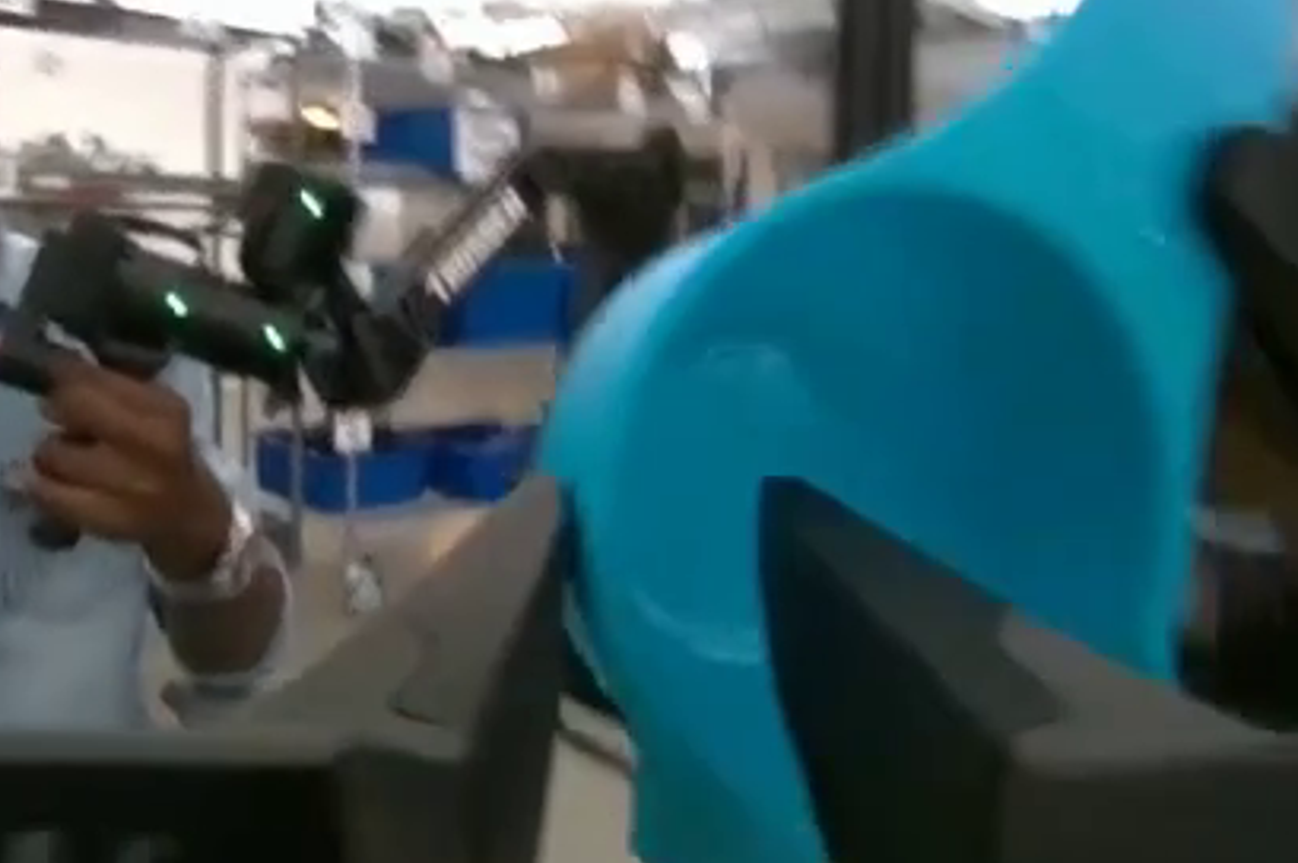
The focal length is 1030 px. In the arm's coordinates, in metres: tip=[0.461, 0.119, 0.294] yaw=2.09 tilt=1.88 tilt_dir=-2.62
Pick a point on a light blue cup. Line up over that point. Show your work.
Light blue cup: at (931, 341)
Spot straight below the gripper: (658, 517)
Offset right in the image ≈ 0.037 m
Offset up in the image ≈ 0.022 m
Image right, in the arm's axes = (cos(yaw), sin(yaw)) = (cos(2.09), sin(2.09)) = (-0.496, 0.868)
Image up, in the arm's axes = (-sin(yaw), cos(yaw)) = (-0.868, -0.496)
Move = offset right * image right + offset up * image up = 0.037 * (-0.496, 0.868) + 0.022 * (-0.868, -0.496) = (-0.037, 0.021) m
Goal = tip + move = (0.461, 0.119) + (-0.037, 0.021) = (0.424, 0.140) m
Distance to move = sqrt((-0.037)^2 + 0.021^2) = 0.043 m
Lined up before the move (within 0.02 m)? 0.043 >= 0.02, so no
